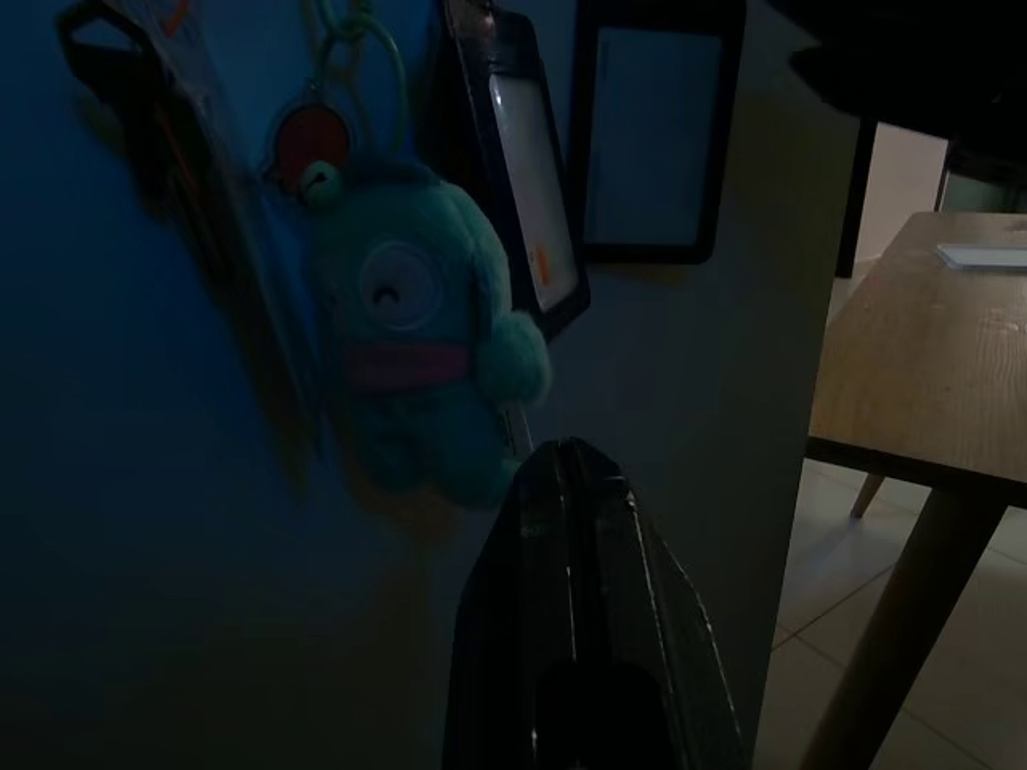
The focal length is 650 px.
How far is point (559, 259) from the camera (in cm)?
22.7
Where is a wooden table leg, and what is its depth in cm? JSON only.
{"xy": [953, 530], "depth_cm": 48.0}
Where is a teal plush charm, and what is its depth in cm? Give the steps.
Pixel: (429, 352)
Edge pixels: (408, 163), (455, 503)
Apparent size = √((455 − 408)² + (503 − 163)²) = 343 px
Actual size ≈ 9.6 cm
Depth = focal length × actual size / apparent size = 650 × 9.6 / 343 = 18.2 cm
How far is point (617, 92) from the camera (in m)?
0.245
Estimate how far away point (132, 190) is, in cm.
16.7
